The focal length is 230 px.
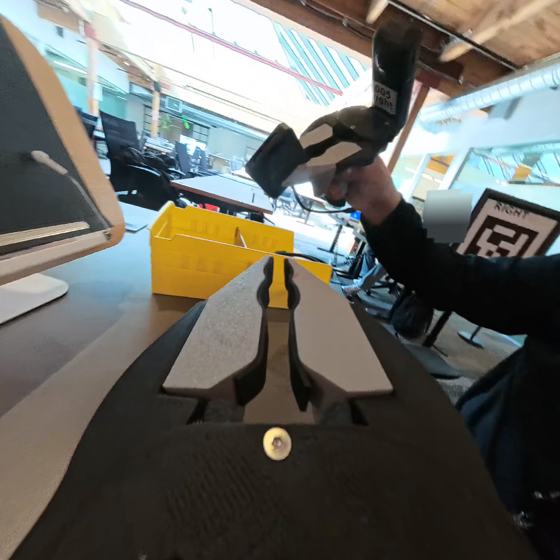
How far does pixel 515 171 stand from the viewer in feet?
12.096

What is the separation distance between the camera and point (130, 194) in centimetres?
189.0

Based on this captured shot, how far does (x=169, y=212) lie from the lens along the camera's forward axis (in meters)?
0.460

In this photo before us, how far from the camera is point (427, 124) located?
4.437 m

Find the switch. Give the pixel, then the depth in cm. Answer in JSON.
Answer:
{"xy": [271, 163], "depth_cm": 24.6}

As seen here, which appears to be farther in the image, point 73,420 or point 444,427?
point 73,420

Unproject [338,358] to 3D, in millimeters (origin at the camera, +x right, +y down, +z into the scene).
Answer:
(18, 24, 73)

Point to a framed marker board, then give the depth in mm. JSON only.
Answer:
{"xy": [509, 233], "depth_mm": 727}

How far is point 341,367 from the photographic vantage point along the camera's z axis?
70 millimetres

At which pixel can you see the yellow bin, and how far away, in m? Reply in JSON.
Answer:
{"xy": [212, 260], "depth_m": 0.343}

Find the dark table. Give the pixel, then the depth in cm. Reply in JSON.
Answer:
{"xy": [91, 297], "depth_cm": 30.6}

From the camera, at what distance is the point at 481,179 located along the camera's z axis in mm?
4123

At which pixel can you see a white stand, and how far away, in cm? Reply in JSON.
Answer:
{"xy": [36, 296], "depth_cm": 27.4}

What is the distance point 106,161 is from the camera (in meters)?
3.775

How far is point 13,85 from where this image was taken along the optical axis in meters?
0.224

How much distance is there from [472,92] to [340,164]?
15.322ft

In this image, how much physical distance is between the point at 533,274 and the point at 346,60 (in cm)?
579.0

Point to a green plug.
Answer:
(290, 253)

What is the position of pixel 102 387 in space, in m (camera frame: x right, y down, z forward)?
(-0.156, 0.095, 0.207)

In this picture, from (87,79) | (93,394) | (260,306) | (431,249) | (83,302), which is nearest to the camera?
(260,306)

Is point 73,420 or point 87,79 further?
point 87,79

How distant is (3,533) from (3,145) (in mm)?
279

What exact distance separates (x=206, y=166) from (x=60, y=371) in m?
4.719
